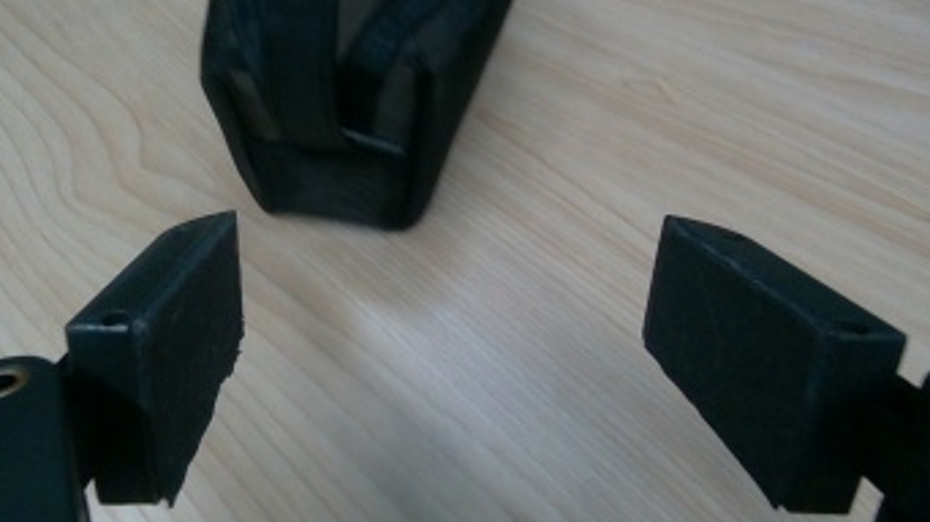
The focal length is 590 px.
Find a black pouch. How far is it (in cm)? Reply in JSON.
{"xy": [354, 129], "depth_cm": 16.1}
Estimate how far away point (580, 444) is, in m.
0.147
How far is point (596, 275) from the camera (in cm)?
17.9
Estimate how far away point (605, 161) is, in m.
0.210
